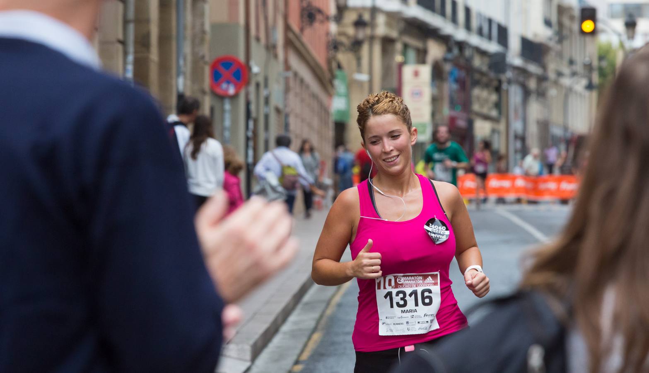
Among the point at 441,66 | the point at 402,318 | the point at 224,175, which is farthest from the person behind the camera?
the point at 441,66

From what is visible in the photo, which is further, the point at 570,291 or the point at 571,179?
the point at 571,179

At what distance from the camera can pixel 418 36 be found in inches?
2148

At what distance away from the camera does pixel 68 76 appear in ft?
4.55

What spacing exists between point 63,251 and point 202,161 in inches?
375

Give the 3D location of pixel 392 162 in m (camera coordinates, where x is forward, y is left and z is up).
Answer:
(4.52, -0.28, 0.10)

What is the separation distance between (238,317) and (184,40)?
18.2 m

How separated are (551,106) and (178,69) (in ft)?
212

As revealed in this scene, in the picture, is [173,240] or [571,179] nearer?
[173,240]

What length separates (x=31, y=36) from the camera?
1.44m

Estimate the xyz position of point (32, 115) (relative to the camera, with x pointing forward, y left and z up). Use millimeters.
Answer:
(1349, 361, 88)

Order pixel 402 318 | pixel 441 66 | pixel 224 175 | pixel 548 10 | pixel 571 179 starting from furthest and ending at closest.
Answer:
pixel 548 10 > pixel 441 66 > pixel 571 179 > pixel 224 175 > pixel 402 318

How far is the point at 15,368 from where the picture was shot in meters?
1.38

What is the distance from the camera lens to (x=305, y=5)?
1543 inches

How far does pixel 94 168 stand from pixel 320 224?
66.6 feet

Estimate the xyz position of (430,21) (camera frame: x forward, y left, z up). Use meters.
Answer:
(54.00, -5.24, 8.19)

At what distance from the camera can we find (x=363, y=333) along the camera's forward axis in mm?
4250

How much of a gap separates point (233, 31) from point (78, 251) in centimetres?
2365

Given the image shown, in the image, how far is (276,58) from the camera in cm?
3244

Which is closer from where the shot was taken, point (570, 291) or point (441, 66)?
point (570, 291)

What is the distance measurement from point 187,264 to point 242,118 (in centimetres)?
2361

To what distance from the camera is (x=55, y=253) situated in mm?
1360

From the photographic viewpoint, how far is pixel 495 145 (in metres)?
65.2
